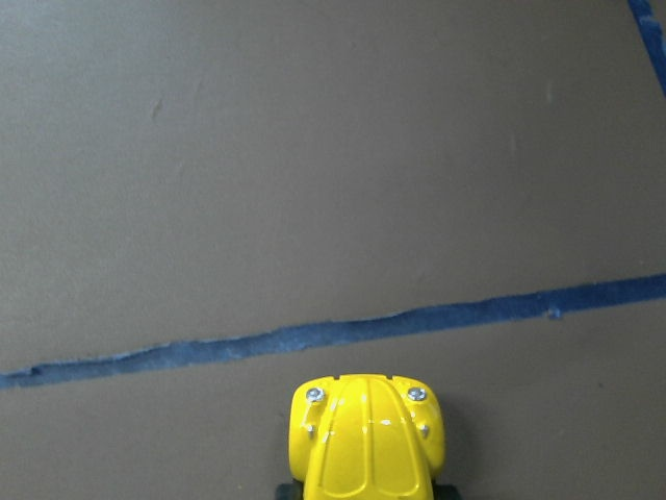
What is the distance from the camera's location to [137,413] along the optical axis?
0.175 m

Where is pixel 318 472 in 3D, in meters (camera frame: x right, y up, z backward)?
(-0.004, -0.059, -0.131)

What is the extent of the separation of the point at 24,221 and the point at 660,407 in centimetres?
25.8

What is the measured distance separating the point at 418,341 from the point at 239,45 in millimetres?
153

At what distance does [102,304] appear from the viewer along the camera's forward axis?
18.5cm

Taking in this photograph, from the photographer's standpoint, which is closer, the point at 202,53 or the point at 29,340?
the point at 29,340

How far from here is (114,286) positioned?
18.7cm

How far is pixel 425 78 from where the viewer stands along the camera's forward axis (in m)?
0.220

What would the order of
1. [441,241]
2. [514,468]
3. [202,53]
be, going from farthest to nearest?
[202,53], [441,241], [514,468]

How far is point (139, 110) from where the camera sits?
209 mm

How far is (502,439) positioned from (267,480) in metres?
0.086

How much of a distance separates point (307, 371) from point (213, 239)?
0.211 ft

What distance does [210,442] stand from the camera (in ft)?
0.568

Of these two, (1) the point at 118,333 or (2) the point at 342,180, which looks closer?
(1) the point at 118,333

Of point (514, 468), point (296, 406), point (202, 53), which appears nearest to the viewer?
point (296, 406)

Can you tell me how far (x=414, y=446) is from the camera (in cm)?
13.5

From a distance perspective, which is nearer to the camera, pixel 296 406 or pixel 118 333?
pixel 296 406

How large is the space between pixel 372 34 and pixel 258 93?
0.061m

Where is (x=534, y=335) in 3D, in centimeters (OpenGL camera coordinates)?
(7.8, -3.2, -18.8)

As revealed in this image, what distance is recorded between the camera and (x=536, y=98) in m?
0.219

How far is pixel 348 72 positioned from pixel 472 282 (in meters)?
0.109

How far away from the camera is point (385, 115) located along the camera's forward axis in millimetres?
214

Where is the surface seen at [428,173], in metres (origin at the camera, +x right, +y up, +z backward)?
(0.040, 0.034, -0.206)
